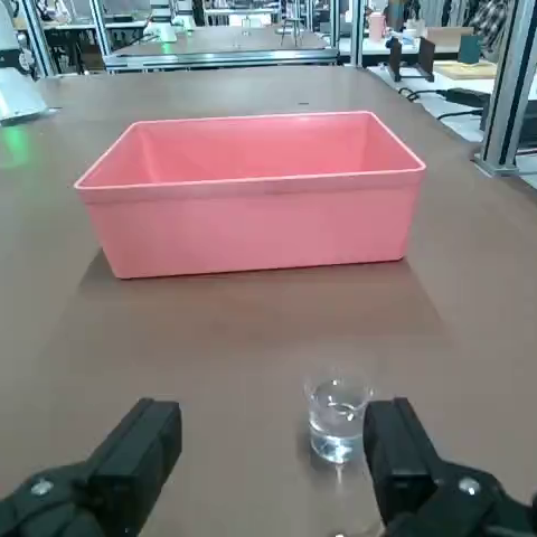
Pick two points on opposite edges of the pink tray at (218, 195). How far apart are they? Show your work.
Physical size ≈ 30.1 cm
Edges: (85, 203), (420, 181)
Size in pixels = √((420 − 85)² + (203 − 181)²) = 336 px
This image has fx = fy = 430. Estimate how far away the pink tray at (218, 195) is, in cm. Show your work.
Depth = focal length × physical size / size in pixels = 430 × 30.1 / 336 = 38.5 cm
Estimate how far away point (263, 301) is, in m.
0.402
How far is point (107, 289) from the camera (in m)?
0.423
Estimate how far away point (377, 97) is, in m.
1.164
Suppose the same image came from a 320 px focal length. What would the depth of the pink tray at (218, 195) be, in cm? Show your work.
Depth = focal length × physical size / size in pixels = 320 × 30.1 / 336 = 28.7 cm
